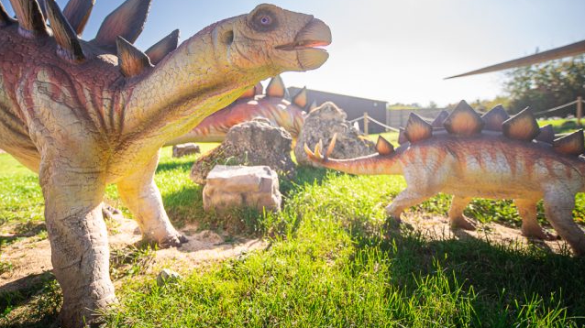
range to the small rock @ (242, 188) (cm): 267.3
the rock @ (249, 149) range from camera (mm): 3645
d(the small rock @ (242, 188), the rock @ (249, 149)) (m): 1.018
